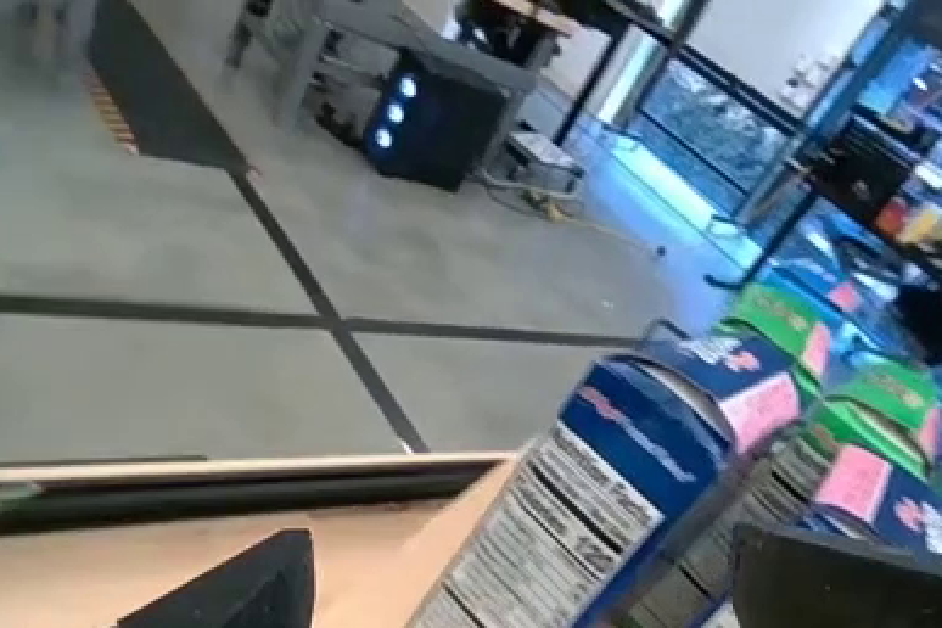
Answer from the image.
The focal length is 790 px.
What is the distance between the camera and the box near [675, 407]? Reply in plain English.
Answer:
From the viewpoint of this photo, the box near [675, 407] is 18.8 centimetres away.
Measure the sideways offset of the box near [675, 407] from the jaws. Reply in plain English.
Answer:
Seen from the wrist camera, the box near [675, 407] is offset from the fingertips by 4.4 centimetres right.
